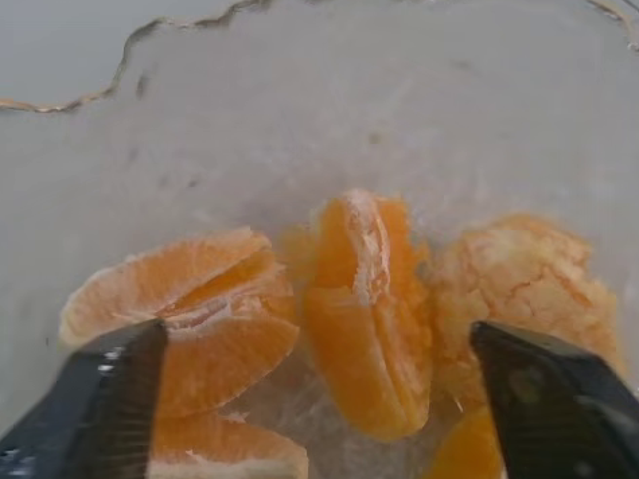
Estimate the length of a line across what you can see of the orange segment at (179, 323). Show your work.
Actual size ~ 3.7 cm
Opposite edges: (156, 250), (206, 409)
Apparent size = sqrt((206 - 156)**2 + (409 - 250)**2) = 167 px
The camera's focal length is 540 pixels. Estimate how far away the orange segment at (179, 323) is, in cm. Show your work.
Distance from the camera = focal length * actual size / apparent size = 540 * 3.7 / 167 = 12.0 cm
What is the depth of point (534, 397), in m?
0.079
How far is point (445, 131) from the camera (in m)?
0.157
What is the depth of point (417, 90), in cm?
15.9
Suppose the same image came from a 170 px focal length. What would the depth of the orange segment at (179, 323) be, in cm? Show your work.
Distance from the camera = focal length * actual size / apparent size = 170 * 3.7 / 167 = 3.8 cm
